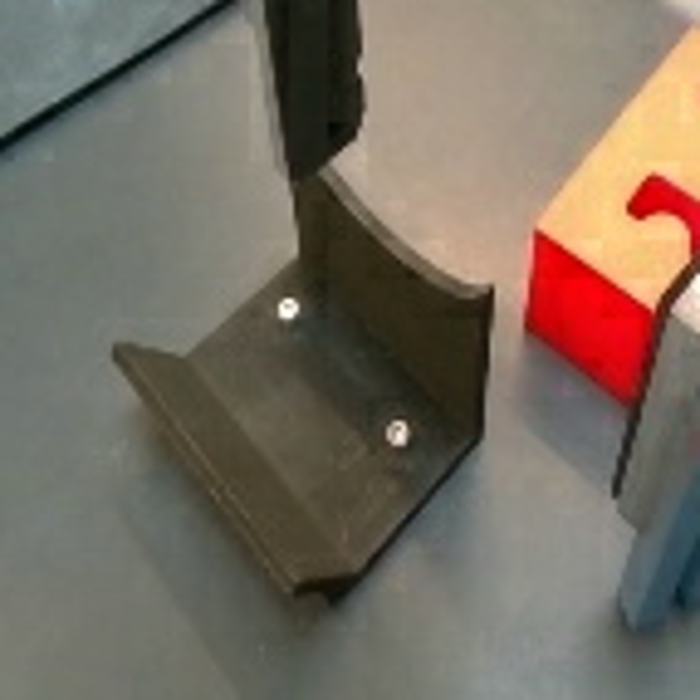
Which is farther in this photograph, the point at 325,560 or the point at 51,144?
the point at 51,144

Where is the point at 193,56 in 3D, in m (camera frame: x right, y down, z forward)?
(-0.093, -0.133, 0.487)

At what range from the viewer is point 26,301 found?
15.71 inches

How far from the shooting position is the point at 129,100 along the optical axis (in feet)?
1.544

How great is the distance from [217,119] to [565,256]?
224 millimetres

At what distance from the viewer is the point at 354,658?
295 millimetres

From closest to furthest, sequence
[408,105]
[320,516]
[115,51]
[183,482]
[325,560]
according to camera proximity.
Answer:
[325,560]
[320,516]
[183,482]
[408,105]
[115,51]

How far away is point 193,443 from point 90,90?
23.7 cm

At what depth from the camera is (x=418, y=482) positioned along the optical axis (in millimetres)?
324

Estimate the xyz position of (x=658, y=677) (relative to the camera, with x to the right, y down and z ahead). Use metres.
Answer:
(0.120, 0.096, 0.279)

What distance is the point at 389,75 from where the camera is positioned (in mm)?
468

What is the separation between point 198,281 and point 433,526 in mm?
158

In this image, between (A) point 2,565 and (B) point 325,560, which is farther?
(A) point 2,565

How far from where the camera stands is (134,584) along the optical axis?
0.319m

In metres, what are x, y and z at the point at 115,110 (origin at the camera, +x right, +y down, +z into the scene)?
(-0.134, -0.103, 0.466)

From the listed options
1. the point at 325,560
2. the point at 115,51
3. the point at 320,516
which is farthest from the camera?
the point at 115,51

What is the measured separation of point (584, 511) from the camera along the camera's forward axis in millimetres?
317

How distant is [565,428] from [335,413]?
10.4 cm

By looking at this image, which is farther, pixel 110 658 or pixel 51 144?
pixel 51 144

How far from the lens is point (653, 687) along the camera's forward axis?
27.8 cm

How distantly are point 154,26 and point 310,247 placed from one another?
18.7 centimetres

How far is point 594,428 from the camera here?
1.106 feet
